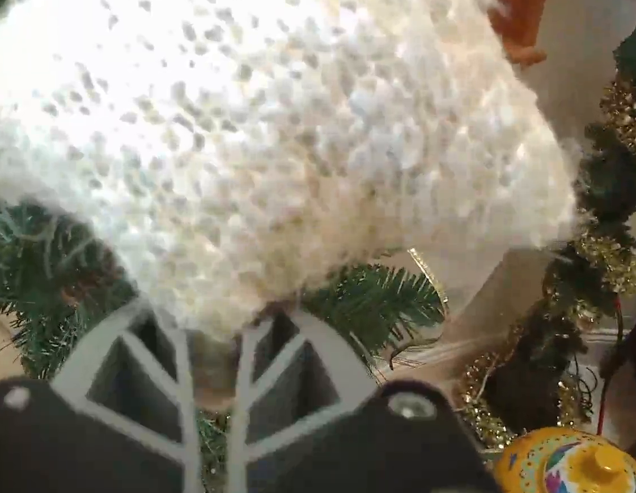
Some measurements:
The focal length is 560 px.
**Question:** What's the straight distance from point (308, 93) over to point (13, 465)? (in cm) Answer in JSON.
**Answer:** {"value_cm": 6.2}

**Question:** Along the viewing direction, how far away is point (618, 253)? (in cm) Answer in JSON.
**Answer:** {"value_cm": 110.7}

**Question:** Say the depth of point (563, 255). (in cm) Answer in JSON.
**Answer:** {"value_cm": 119.4}

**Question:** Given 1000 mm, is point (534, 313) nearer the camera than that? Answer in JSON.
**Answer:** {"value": false}

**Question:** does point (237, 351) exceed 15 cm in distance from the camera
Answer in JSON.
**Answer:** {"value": false}

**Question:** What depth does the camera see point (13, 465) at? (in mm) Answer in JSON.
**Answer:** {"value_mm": 63}

